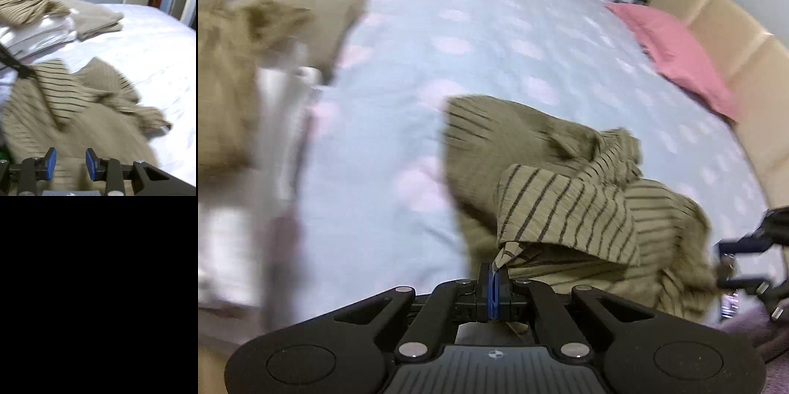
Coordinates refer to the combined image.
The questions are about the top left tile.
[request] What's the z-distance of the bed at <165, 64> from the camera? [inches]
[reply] 22.0 in
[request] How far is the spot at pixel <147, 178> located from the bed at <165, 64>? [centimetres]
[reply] 58.1 cm
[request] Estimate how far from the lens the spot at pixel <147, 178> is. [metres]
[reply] 0.065 m
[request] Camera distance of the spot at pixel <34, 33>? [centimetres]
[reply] 38.6 cm
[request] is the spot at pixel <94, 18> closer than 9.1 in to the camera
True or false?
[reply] false
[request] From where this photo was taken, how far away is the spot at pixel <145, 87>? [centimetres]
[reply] 44.0 cm
